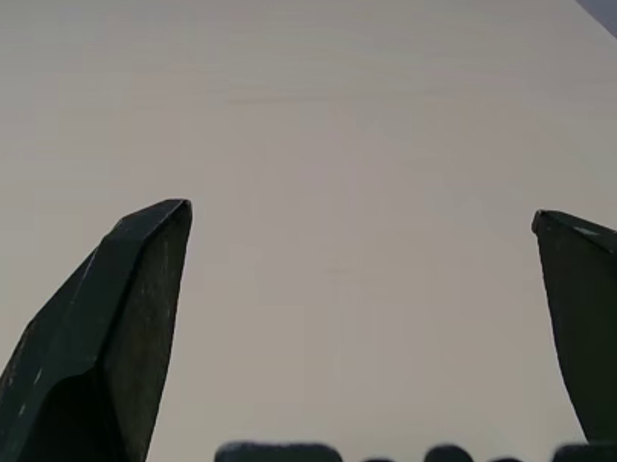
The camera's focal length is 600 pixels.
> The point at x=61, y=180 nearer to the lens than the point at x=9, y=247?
no
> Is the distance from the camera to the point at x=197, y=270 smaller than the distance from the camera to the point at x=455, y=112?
yes
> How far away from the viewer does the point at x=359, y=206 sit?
33.6 cm
